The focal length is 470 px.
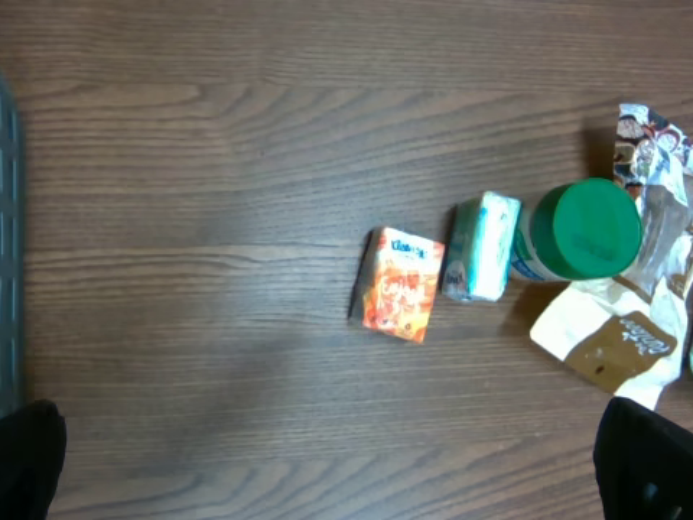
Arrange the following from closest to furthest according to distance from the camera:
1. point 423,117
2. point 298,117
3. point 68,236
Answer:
point 68,236 < point 298,117 < point 423,117

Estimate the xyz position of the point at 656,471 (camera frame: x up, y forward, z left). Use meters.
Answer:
(-0.036, 0.082, -0.052)

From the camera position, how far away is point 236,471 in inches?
13.09

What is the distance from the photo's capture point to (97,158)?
326mm

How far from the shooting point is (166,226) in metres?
0.33

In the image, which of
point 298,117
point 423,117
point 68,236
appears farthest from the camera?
point 423,117

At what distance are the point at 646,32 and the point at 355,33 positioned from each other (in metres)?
0.27

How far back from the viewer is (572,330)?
356 mm

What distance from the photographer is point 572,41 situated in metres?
0.42

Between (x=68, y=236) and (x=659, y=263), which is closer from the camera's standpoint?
(x=68, y=236)

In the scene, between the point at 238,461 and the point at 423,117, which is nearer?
the point at 238,461

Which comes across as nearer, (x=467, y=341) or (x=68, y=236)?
(x=68, y=236)

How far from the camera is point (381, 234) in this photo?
34.0cm

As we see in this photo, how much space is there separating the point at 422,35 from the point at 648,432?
0.37 m

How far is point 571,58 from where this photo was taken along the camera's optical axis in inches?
16.47

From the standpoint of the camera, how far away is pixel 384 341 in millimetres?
363

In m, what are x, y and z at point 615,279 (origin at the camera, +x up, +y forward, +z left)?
(-0.014, 0.356, -0.196)

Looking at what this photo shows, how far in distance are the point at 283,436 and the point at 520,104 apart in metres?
0.33

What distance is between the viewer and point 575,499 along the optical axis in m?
0.39

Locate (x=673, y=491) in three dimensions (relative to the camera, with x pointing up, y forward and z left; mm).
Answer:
(-37, 77, -52)

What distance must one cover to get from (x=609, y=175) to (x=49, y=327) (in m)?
0.46

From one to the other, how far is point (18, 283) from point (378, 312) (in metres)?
0.24

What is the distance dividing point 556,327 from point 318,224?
0.19 m
